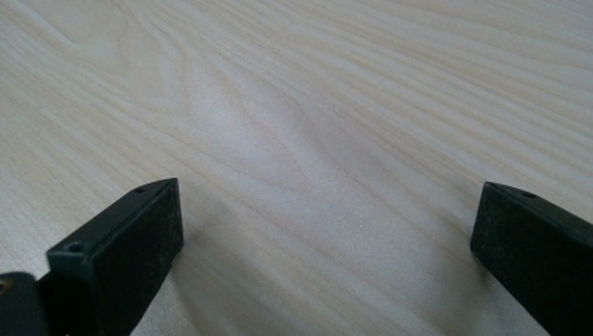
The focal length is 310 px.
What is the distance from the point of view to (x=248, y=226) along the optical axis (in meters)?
0.10

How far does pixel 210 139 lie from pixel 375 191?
6.4 cm

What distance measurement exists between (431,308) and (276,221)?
53 mm

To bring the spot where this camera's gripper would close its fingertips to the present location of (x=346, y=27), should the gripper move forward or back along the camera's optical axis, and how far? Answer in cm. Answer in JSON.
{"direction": "forward", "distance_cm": 3.3}

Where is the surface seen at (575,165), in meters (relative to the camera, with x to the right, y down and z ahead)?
(0.102, -0.001, 0.111)

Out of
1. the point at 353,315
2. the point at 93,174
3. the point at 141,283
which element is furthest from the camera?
the point at 93,174

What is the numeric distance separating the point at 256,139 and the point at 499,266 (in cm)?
8.5

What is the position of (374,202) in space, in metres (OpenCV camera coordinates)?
(0.027, 0.012, 0.104)

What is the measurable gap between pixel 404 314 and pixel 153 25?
0.16m

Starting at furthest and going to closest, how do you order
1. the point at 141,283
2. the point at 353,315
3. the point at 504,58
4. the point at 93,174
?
the point at 504,58
the point at 93,174
the point at 353,315
the point at 141,283

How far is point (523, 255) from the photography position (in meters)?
0.07

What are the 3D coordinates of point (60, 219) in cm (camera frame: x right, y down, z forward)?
(-7.8, 1.7, 10.1)

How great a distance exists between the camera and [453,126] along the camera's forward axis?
119mm

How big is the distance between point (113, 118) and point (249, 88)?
0.06 metres

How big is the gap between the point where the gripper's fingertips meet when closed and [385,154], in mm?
27

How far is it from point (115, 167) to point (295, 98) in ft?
0.24

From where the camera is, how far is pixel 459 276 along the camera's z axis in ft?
0.30

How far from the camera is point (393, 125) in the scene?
0.12 meters

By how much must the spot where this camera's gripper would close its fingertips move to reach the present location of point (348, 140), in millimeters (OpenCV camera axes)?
(11, -17, 4)

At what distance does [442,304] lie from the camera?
89 millimetres

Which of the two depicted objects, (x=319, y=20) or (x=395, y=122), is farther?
(x=319, y=20)

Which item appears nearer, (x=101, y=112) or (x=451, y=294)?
(x=451, y=294)

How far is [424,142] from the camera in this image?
4.56 inches

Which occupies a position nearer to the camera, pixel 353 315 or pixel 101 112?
pixel 353 315

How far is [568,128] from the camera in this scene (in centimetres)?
11.8

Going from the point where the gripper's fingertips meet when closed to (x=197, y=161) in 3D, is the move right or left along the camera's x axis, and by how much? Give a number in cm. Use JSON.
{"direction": "left", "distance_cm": 4.5}

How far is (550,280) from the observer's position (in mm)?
63
